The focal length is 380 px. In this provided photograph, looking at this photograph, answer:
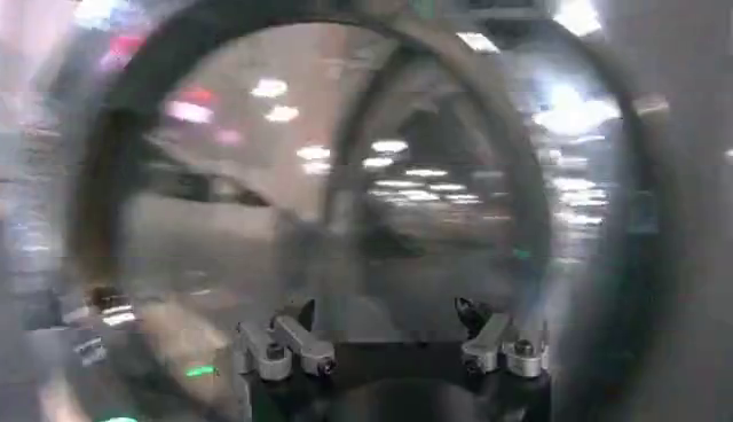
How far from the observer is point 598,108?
0.166 metres

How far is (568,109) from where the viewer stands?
165mm
